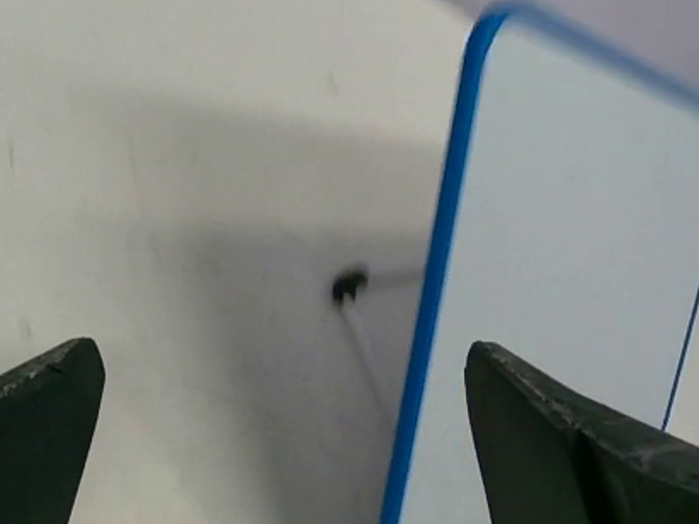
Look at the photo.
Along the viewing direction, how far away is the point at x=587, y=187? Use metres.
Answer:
0.27m
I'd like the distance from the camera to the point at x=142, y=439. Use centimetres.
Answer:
22cm
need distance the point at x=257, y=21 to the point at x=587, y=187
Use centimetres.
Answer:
21cm
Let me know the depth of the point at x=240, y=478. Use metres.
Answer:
0.24m
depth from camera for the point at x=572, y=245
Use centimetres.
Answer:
27cm
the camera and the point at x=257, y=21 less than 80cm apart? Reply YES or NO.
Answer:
YES
